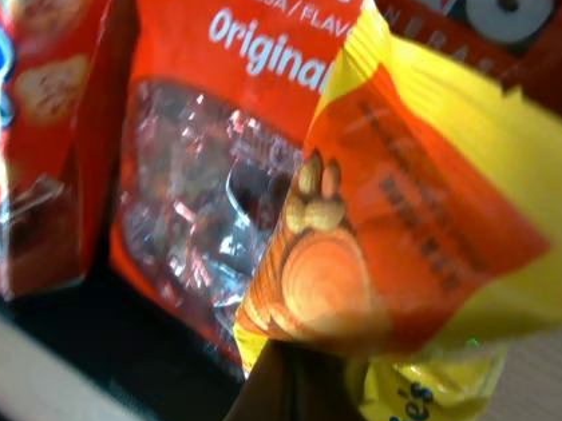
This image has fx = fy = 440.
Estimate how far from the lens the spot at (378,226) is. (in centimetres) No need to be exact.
Around 6 centimetres

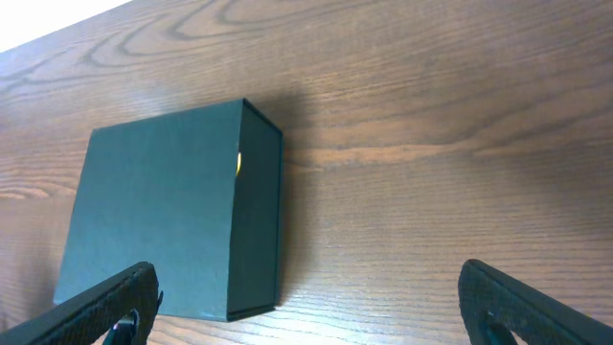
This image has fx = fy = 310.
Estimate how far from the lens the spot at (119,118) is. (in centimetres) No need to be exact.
Around 47 centimetres

